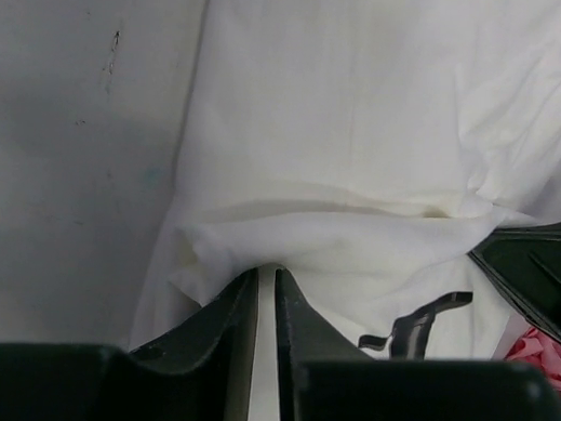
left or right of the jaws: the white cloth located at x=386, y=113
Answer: right
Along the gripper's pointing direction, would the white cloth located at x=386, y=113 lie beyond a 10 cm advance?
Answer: no
